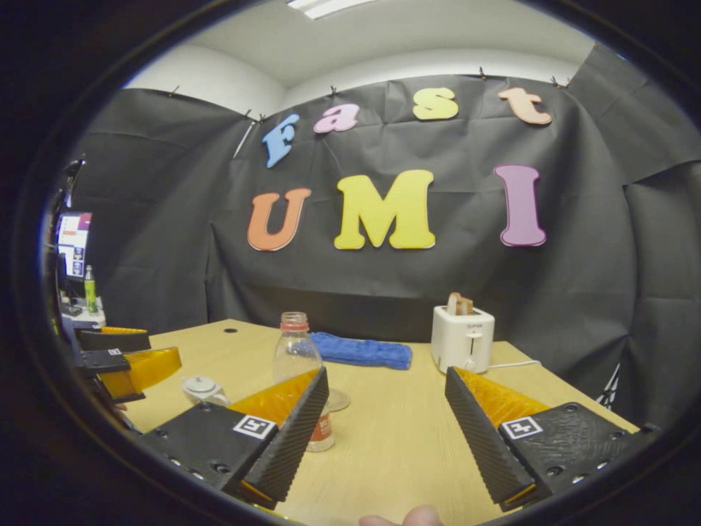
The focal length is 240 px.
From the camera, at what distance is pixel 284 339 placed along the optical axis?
0.776 ft

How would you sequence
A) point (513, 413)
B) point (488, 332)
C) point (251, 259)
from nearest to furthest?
point (513, 413)
point (488, 332)
point (251, 259)

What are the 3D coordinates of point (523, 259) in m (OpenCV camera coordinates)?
(0.472, -0.014, 0.522)

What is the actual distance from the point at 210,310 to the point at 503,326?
1.421 metres

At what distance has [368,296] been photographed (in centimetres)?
73.4

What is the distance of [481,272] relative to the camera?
585 mm

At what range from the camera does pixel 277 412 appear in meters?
0.086

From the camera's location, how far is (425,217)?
68.3 cm

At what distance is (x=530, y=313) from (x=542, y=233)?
0.264m

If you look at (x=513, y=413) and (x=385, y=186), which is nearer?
(x=513, y=413)

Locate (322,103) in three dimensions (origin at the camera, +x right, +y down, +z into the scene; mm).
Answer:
(-221, -1075, 1095)

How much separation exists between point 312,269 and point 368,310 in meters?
0.267

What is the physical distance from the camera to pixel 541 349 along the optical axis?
0.468 m

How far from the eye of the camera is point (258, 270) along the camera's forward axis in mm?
982

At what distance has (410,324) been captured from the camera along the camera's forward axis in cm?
69.0

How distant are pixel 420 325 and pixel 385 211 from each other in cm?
43.0

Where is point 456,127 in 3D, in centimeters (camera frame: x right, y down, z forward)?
(37.4, -59.8, 69.2)

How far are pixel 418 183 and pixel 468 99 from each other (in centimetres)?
58.2

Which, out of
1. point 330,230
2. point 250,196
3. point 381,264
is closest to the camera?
point 381,264

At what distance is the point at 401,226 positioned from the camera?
2.342ft

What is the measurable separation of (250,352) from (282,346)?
460mm

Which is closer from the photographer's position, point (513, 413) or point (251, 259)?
point (513, 413)

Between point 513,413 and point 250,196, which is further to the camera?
point 250,196
